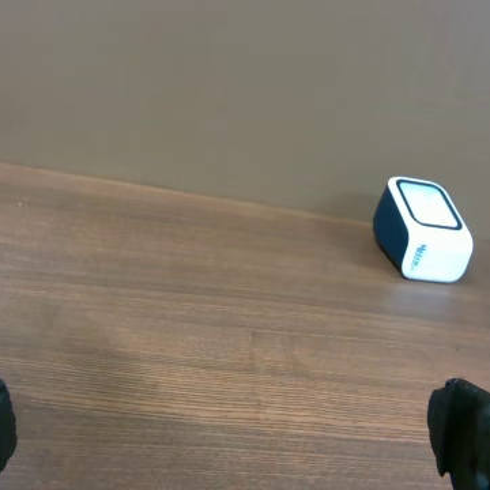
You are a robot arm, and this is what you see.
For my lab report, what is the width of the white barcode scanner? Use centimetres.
11.8

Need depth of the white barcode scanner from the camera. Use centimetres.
51.8

